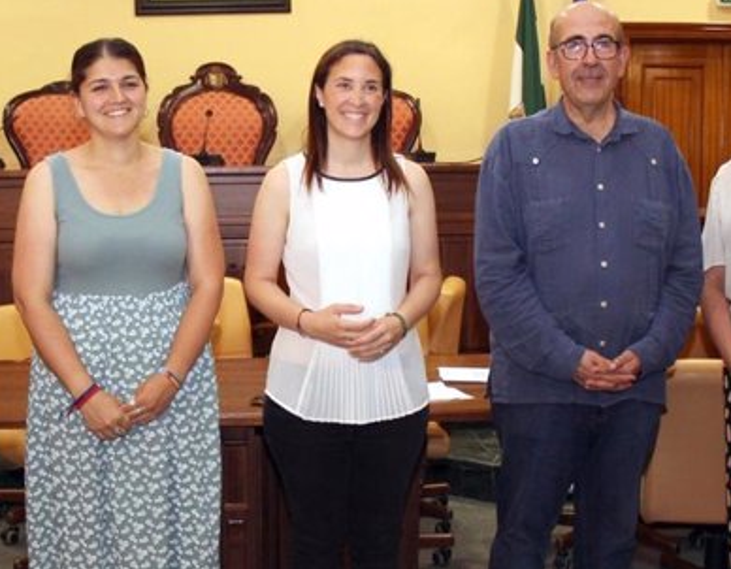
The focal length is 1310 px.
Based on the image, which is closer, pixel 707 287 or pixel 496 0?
pixel 707 287

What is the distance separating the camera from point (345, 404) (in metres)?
2.65

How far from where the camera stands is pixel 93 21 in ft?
25.0

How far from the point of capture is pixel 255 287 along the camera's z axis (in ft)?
8.97

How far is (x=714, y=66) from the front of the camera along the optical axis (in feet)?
26.4

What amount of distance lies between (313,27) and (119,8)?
1.13 m

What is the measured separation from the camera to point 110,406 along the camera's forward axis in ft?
8.50

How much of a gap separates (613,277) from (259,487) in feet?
3.20

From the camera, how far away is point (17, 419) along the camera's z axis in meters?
3.08

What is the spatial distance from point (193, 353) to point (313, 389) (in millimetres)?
256

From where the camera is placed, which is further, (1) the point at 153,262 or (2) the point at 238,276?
(2) the point at 238,276

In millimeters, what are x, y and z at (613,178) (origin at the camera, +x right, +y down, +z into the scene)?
(523, -224, 2802)

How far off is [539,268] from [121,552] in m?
1.07

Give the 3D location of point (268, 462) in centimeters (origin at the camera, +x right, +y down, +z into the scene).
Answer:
(-24, 44, 318)

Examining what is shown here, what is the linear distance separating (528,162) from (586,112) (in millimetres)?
164

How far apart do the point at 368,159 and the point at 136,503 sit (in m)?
0.87

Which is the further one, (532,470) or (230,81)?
(230,81)

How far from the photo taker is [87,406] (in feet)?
8.51

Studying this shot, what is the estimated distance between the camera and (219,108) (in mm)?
7140

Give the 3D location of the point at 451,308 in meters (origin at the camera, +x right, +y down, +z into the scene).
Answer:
(0.30, 0.08, 4.57)

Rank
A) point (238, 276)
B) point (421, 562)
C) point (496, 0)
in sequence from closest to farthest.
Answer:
point (421, 562), point (238, 276), point (496, 0)

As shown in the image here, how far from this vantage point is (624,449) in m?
2.85

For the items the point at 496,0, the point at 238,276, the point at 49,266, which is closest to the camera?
the point at 49,266
